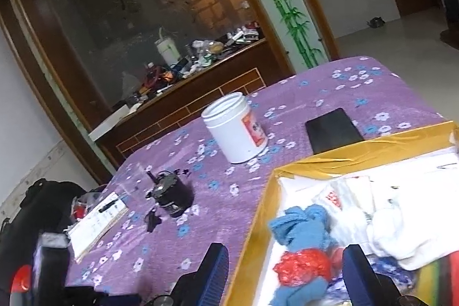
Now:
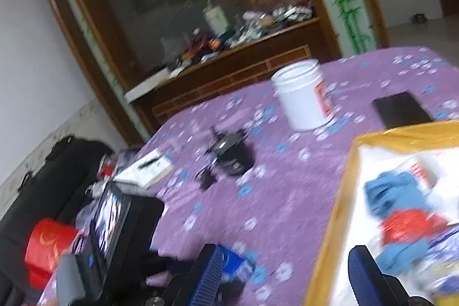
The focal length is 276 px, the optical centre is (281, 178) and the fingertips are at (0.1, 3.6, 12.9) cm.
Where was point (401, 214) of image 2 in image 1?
[293, 255]
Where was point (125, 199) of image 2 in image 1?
[43, 251]
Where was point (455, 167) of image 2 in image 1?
[375, 189]
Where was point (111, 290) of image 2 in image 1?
out of view
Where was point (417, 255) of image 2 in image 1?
[313, 296]
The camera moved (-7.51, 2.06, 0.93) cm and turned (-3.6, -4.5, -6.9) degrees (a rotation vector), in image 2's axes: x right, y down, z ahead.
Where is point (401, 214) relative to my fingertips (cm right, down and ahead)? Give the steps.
In image 1: (293, 255)
Lens distortion: too large to triangulate
Estimated depth ≈ 19.9 cm
Right of the camera ≈ 9.3 cm
Down from the camera ≈ 2.7 cm
Offset = (right, down, depth) − fingertips = (9.3, 2.7, 19.9) − (0.1, 3.6, 12.9) = (9.2, -0.9, 7.0) cm
Between the fingers? no
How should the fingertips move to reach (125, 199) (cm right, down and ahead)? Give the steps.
In image 1: (43, 251)
Lens distortion: too large to triangulate
Estimated depth ≈ 17.7 cm
Right of the camera ≈ -11.3 cm
Down from the camera ≈ 1.5 cm
Offset = (right, down, depth) − fingertips = (-11.3, 1.5, 17.7) − (0.1, 3.6, 12.9) = (-11.4, -2.1, 4.8) cm
Between the fingers? no
